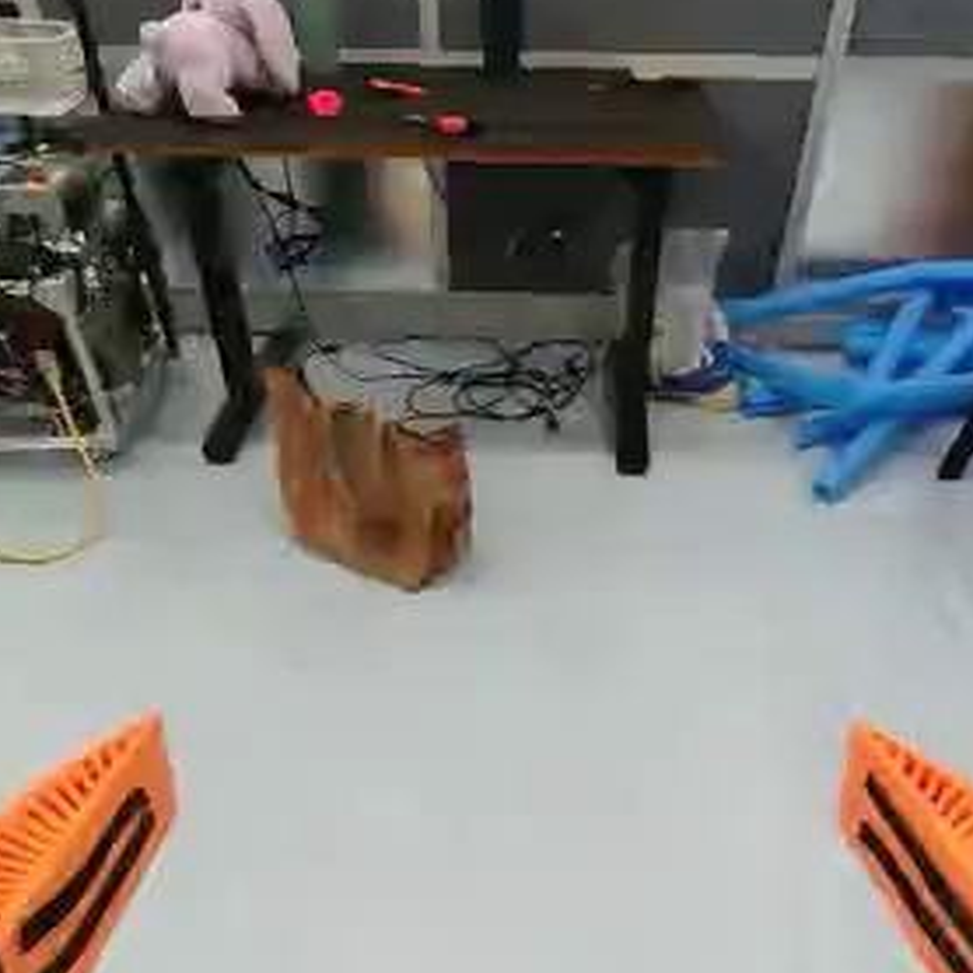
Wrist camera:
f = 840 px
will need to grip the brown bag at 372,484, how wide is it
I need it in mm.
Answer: about 369 millimetres
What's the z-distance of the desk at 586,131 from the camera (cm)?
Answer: about 137.7 centimetres
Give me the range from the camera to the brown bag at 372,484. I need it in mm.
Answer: about 1388 millimetres
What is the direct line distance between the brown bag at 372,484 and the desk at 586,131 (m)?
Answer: about 0.681 metres
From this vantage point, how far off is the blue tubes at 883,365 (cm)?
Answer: about 177.8 centimetres
